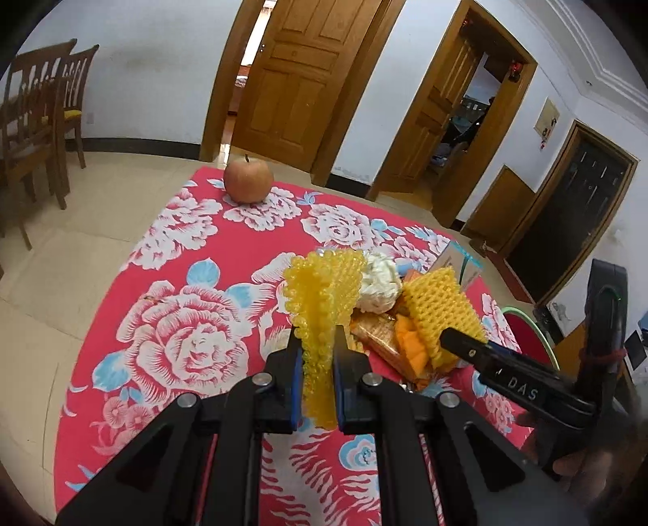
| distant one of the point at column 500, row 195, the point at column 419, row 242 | point at column 500, row 195 |
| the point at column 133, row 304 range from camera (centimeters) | 16 |
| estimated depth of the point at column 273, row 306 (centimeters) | 22 |
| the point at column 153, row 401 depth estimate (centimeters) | 12 |
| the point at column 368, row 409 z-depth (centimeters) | 7 |
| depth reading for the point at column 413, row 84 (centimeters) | 131 |
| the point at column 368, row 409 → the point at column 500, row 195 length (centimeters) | 273 |
